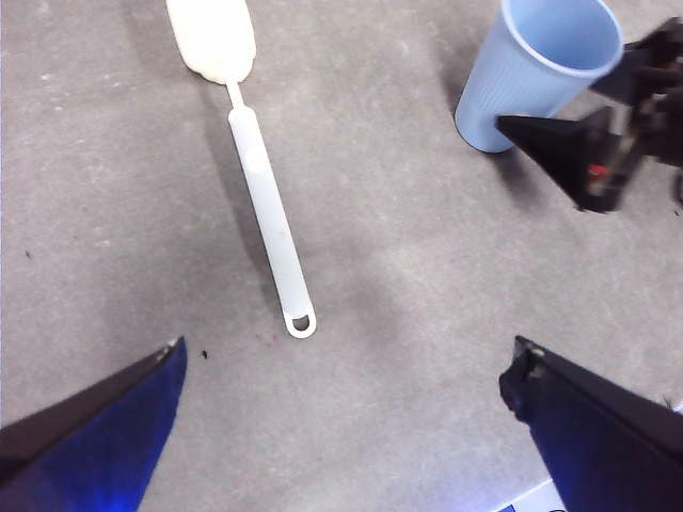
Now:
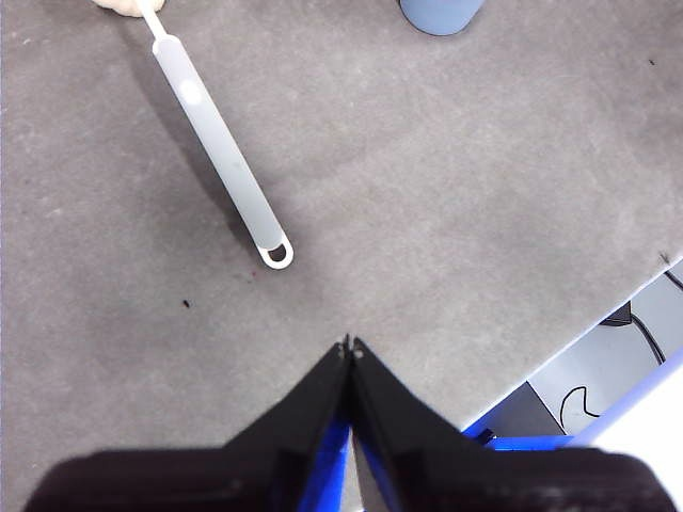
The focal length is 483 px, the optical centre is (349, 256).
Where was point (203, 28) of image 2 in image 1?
[275, 105]
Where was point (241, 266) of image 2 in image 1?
[264, 328]
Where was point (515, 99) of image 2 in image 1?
[546, 223]
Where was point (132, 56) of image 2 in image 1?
[208, 116]
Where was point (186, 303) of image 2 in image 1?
[205, 354]
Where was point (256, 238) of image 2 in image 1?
[284, 304]
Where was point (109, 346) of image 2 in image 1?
hidden
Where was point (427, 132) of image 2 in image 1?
[460, 237]
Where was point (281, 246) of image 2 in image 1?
[305, 317]
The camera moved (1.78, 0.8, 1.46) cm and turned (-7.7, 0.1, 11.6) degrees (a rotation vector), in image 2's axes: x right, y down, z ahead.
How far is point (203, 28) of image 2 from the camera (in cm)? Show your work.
Same point in image 1: (275, 105)
Lens distortion: small
With the camera's turn undone = (275, 105) rotated by (7.7, -0.1, -11.6) degrees = (233, 50)
Parallax in x = 233 − 203 = 30 px
Pixels from centre = 233 − 349 = -116 px
Depth = (focal length × move right − pixels from centre × move ahead) / parallax = (483 × 1.78 − (-116) × 1.46) / 30 = (859.74 − (-169.36)) / 30 = 1029.1 / 30 = 34.3 cm
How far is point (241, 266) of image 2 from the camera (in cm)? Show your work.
Same point in image 1: (264, 328)
Lens distortion: small
With the camera's turn undone = (264, 328) rotated by (7.7, -0.1, -11.6) degrees = (274, 278)
Parallax in x = 274 − 241 = 33 px
Pixels from centre = 274 − 349 = -75 px
Depth = (focal length × move right − pixels from centre × move ahead) / parallax = (483 × 1.78 − (-75) × 1.46) / 33 = (859.74 − (-109.5)) / 33 = 969.24 / 33 = 29.4 cm
